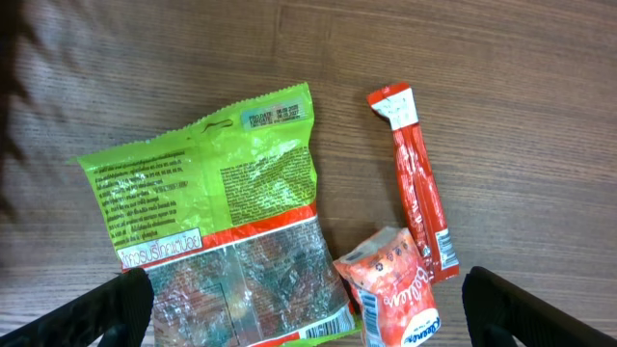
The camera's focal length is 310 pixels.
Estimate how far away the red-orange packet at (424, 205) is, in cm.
23.4
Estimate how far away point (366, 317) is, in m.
0.20
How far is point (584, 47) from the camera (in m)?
0.27
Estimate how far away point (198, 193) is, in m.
0.19
